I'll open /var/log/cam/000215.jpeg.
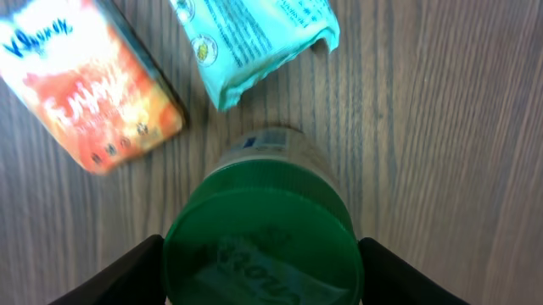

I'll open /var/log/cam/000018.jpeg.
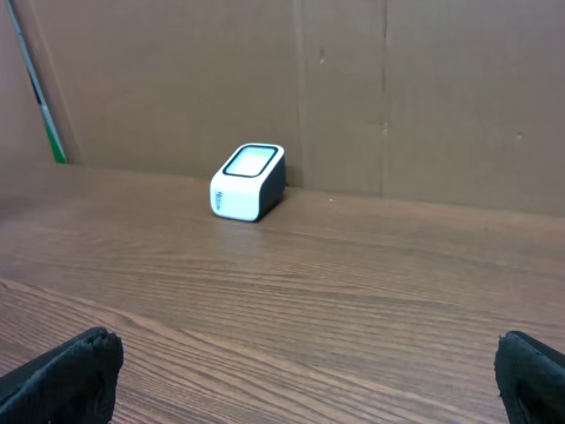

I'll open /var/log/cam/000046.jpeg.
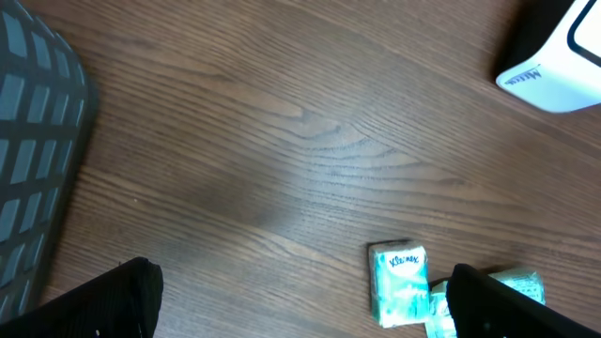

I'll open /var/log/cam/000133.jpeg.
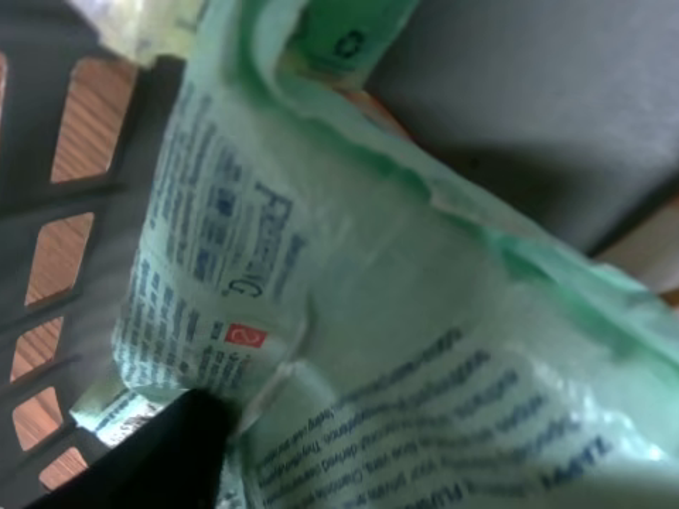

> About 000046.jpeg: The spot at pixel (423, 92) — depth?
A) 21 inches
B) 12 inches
B)
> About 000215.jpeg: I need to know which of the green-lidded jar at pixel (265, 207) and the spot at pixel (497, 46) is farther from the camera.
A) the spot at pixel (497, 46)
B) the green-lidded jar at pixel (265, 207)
A)
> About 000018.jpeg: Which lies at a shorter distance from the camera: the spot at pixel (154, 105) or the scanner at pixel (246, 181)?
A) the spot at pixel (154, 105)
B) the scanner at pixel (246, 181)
B)
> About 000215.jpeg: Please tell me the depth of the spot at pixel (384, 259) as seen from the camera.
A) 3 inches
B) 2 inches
A)
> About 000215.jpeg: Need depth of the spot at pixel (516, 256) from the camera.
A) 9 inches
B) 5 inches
A)
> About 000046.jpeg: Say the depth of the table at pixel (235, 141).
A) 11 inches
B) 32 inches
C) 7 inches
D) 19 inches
A)
